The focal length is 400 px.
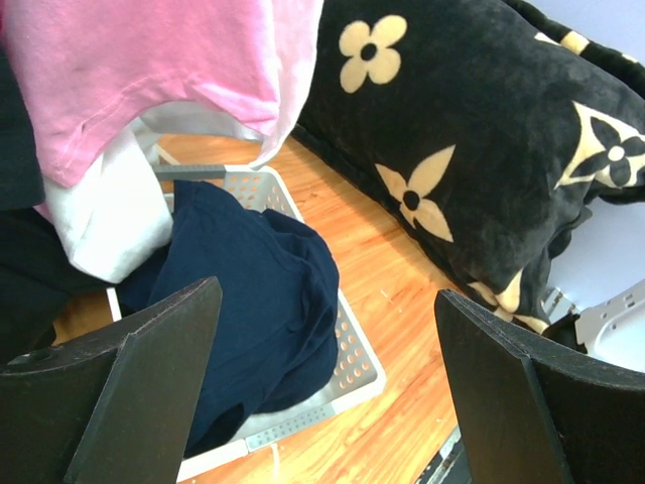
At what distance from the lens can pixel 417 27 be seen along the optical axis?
1.733 feet

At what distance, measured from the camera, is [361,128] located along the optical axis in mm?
589

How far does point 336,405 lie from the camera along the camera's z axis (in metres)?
0.33

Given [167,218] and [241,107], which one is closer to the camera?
[241,107]

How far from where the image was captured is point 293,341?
0.36m

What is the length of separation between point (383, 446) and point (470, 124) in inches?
15.66

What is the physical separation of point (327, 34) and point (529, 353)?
59.8 centimetres

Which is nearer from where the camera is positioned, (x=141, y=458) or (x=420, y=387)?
(x=141, y=458)

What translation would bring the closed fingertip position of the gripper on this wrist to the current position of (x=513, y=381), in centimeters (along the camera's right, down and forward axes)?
(4.1, 1.1, -6.3)

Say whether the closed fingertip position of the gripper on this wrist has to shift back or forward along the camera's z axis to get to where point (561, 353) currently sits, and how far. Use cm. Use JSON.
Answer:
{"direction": "back", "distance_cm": 6.4}

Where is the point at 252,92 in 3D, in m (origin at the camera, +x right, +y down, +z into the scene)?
(-0.043, -0.087, 0.224)

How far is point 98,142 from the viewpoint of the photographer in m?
0.24

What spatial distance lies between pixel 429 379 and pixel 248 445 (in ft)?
0.92

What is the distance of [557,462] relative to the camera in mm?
70

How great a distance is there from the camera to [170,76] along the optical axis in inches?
8.87

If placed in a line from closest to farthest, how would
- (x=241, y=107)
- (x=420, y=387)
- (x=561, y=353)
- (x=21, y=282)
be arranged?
(x=561, y=353) < (x=241, y=107) < (x=21, y=282) < (x=420, y=387)

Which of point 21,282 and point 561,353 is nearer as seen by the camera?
point 561,353

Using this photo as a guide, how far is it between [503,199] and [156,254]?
417mm

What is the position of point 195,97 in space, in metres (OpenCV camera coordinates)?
(-0.080, -0.089, 0.234)

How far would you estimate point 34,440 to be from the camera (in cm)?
6.0

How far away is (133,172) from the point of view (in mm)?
279

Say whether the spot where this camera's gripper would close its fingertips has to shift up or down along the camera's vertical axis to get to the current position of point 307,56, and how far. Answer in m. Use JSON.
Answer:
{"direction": "up", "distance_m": 0.125}

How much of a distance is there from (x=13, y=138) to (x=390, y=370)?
1.391 feet

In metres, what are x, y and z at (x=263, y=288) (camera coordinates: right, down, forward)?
(-0.054, 0.036, 0.327)

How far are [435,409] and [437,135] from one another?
1.142ft

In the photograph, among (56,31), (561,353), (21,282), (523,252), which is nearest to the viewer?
(561,353)

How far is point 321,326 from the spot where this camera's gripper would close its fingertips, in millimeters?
223
